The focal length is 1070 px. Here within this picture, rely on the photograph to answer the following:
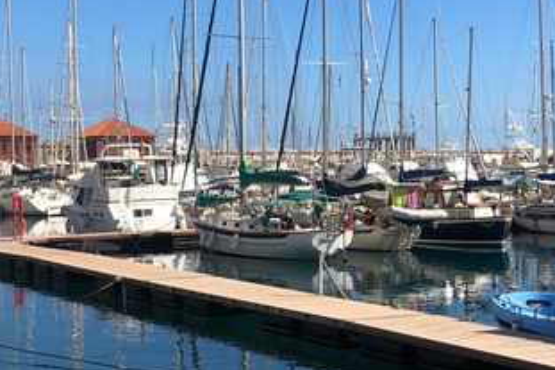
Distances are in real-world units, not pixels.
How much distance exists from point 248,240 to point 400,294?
9179mm

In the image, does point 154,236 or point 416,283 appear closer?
point 416,283

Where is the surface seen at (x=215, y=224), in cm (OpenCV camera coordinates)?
(-251, 160, 4326)

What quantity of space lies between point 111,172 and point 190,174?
8432 millimetres

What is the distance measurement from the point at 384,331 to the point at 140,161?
100 ft

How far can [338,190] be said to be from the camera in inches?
2044

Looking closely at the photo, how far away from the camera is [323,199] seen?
43.9m

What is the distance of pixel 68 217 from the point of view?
5188 centimetres

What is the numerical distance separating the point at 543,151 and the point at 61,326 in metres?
46.2

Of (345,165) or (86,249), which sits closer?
(86,249)

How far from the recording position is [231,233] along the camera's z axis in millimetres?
42213

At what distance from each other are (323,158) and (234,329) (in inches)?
837

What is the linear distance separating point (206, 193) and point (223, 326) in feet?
88.3

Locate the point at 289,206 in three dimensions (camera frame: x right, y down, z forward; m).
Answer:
(0.52, 0.89, 43.81)

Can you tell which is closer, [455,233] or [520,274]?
[520,274]

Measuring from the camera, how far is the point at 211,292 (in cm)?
2774

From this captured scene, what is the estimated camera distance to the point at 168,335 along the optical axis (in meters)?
26.0

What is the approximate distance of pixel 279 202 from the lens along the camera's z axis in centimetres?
4431

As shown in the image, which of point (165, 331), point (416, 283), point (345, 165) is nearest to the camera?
point (165, 331)

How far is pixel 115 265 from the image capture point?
3506cm

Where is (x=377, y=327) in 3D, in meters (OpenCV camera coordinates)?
(2.05, 2.92, 21.69)

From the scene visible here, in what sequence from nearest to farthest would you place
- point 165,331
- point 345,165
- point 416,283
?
point 165,331, point 416,283, point 345,165

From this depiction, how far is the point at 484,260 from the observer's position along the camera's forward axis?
1728 inches
